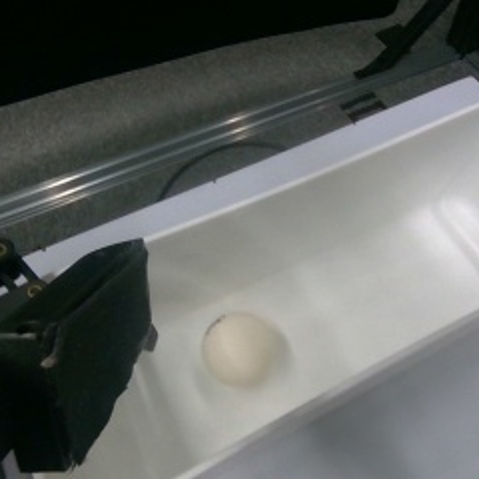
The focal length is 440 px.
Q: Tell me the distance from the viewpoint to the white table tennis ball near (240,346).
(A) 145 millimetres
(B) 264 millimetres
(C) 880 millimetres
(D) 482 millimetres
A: B
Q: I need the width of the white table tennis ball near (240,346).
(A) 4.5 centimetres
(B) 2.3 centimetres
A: A
